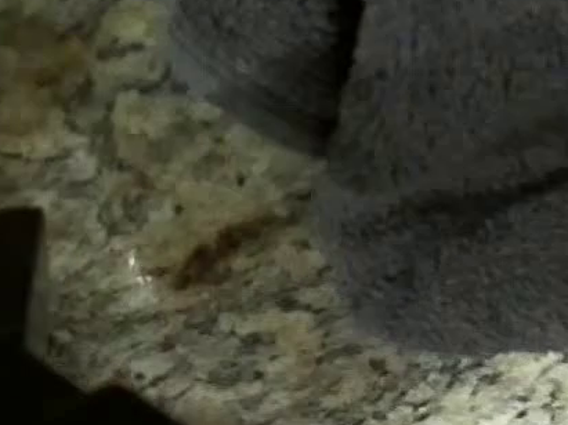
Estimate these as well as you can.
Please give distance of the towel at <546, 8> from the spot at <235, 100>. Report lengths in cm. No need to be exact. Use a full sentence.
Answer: The distance from the towel at <546, 8> to the spot at <235, 100> is 6 cm.
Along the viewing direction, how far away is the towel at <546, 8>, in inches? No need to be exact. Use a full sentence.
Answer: The camera is separated from the towel at <546, 8> by 7 in.
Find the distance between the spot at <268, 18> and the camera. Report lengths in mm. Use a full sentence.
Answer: Measured from the camera, the spot at <268, 18> is 181 mm away.
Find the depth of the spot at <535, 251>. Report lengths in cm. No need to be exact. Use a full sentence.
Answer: Relative to the camera, the spot at <535, 251> sits at a depth of 20 cm.
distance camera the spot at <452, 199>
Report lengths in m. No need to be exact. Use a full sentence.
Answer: Along the camera's viewing axis, the spot at <452, 199> is 0.21 m out.
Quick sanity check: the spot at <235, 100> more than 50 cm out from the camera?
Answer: No
